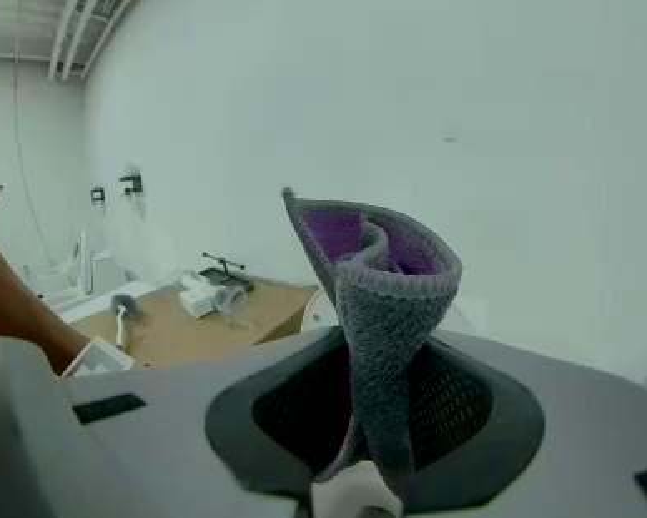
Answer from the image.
From this vantage point, how far off is the spot at pixel (x=280, y=109), in centimetres? Return JSON.
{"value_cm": 66.4}
distance camera the spot at pixel (x=165, y=182)
(Unit: centimetres) Return JSON.
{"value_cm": 112.1}
From the viewpoint of this shot, is the spot at pixel (x=303, y=12) under 100 cm away? Return JSON.
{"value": true}
How much distance separates the camera from the spot at pixel (x=250, y=52), in centimetres? Return JSON.
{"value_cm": 67.0}
Need depth of the spot at pixel (x=310, y=17) from the camera. (Unit: centimetres) Return JSON.
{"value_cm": 52.6}
Give me the difference in range between the spot at pixel (x=373, y=117) and the spot at pixel (x=483, y=97), the first being farther. (Unit: centimetres) Return JSON.
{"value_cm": 14.7}
